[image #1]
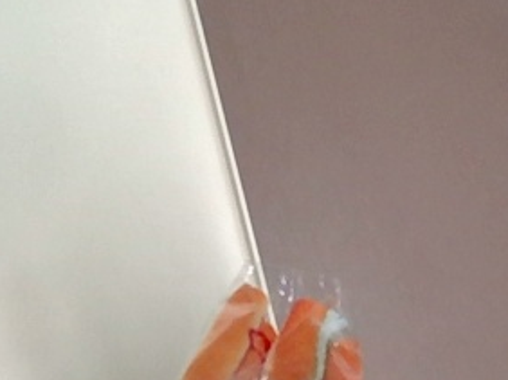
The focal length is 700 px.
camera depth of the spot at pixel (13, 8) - 44.6 cm
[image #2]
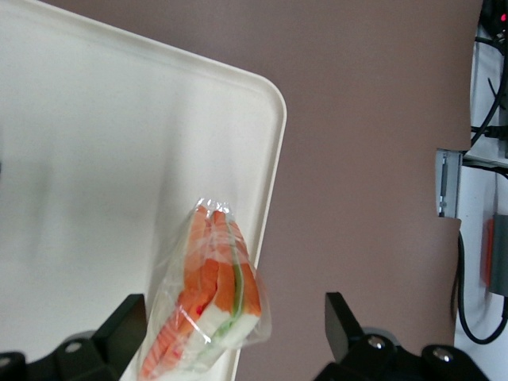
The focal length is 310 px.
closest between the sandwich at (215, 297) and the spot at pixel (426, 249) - the sandwich at (215, 297)
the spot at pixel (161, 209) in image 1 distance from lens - 42.6 cm
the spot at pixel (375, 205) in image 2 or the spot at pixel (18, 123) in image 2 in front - the spot at pixel (18, 123) in image 2
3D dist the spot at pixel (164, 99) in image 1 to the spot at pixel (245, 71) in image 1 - 5.3 cm
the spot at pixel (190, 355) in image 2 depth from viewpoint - 18.8 cm
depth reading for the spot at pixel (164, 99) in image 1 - 43.7 cm
